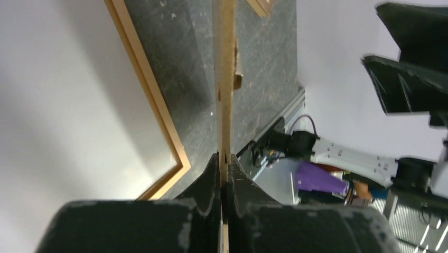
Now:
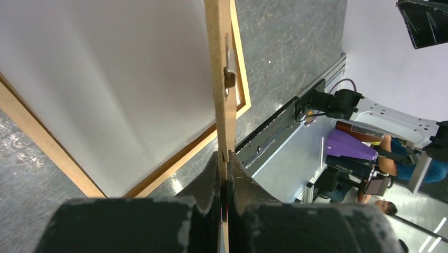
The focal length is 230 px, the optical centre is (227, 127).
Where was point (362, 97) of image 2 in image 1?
[317, 138]
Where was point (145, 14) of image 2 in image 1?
[15, 95]
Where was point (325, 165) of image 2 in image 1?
[298, 200]
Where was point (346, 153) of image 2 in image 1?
[316, 186]
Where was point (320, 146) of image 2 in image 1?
[290, 182]
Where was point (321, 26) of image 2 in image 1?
[271, 67]
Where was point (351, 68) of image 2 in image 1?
[310, 101]
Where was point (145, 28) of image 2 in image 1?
[17, 112]
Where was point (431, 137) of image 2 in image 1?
[392, 178]
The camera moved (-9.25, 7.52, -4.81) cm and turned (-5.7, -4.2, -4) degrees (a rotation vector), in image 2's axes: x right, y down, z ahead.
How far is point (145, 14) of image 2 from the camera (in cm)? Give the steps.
Same point in image 1: (15, 95)
Lens distortion: small
With the camera's turn undone = (15, 95) rotated by (5.7, 4.2, 4) degrees = (44, 60)
Shift in x = 44 - 145 = -101 px
Pixels from centre = 44 - 227 = -183 px
Depth = (focal length × move right - pixels from centre × move ahead) / shift = (230 × (-9.25) - (-183) × (-4.81)) / (-101) = (-2127.5 - 880.23) / (-101) = -3007.73 / (-101) = 29.8 cm
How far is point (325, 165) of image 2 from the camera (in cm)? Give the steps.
Same point in image 1: (298, 200)
Lens distortion: small
With the camera's turn undone = (298, 200) rotated by (5.7, 4.2, 4) degrees = (310, 182)
Shift in y = 182 - 165 = 17 px
Pixels from centre = 182 - 127 = 55 px
Depth = (focal length × move down - pixels from centre × move ahead) / shift = (230 × 7.52 - 55 × (-4.81)) / 17 = (1729.6 - (-264.55)) / 17 = 1994.15 / 17 = 117.3 cm
